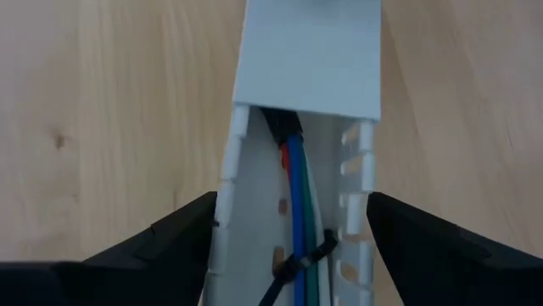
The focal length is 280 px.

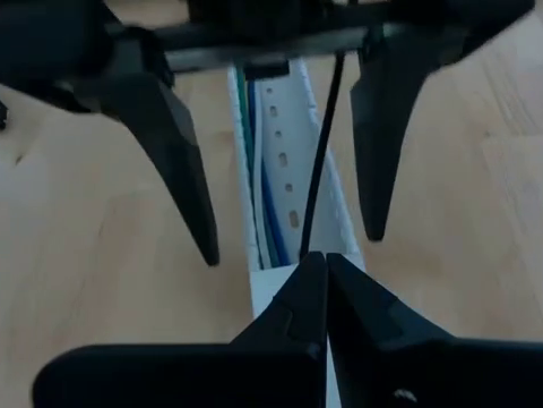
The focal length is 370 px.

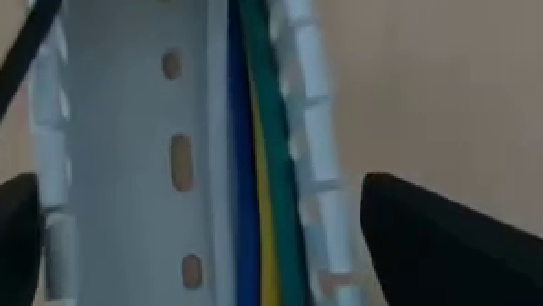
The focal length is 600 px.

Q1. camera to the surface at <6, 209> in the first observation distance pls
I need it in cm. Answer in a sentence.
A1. That's 12cm.

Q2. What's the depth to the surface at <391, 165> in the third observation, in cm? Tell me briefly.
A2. About 15cm.

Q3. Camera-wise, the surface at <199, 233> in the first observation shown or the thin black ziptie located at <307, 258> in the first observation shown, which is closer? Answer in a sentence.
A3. I'd say the surface at <199, 233> in the first observation shown.

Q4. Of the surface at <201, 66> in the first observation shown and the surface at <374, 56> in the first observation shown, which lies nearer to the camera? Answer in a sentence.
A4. Pretty sure it's the surface at <374, 56> in the first observation shown.

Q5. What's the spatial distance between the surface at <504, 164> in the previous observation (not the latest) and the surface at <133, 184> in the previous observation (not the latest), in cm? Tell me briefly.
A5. Approximately 26cm.

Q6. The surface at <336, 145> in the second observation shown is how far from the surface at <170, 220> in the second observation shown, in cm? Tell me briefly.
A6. 13cm

